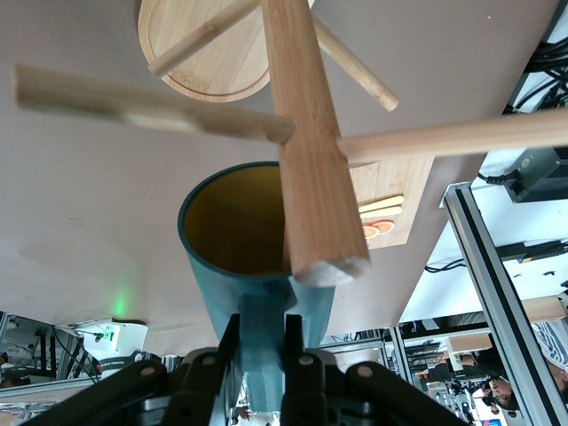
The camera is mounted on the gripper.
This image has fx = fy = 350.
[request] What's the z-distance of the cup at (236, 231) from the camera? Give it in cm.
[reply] 20.0 cm
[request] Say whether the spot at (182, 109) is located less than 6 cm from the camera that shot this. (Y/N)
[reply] N
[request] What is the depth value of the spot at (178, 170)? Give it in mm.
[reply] 503 mm
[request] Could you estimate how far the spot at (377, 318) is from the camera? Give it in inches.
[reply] 58.3 in
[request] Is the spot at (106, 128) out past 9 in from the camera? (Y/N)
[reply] Y
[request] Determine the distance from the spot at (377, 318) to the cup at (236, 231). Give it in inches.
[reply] 55.6 in
